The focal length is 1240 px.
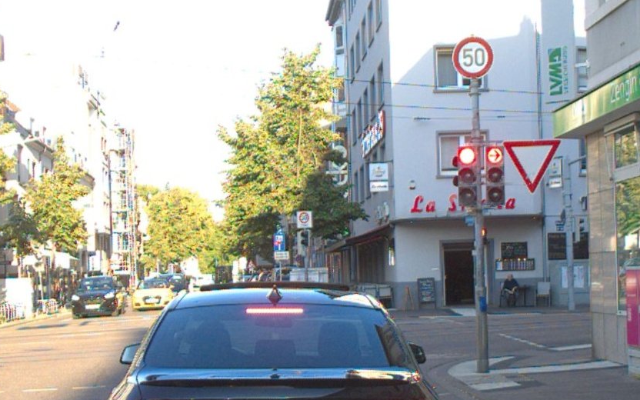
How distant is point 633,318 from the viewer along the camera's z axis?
16.0m

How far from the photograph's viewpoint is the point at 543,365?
59.3 ft

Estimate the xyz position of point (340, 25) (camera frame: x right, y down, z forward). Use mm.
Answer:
(1127, -9076, 68526)

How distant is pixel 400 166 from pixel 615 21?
2923 centimetres

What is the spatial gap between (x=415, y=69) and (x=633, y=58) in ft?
99.5

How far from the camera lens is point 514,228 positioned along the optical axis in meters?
47.1

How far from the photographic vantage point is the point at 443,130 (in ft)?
155

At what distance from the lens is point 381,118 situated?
49.8 meters

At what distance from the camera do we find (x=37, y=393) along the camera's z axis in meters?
16.6

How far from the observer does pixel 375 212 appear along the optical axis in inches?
2084

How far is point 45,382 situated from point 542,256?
31.8 meters

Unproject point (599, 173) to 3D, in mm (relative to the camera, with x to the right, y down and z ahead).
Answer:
(4195, -371, 18717)

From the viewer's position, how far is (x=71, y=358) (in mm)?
23127

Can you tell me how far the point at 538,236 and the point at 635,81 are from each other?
3215 centimetres

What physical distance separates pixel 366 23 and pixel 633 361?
136 ft

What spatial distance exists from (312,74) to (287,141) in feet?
9.34

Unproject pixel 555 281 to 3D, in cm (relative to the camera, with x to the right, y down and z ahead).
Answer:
(889, 297, 4704)

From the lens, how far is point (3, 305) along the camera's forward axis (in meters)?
49.5
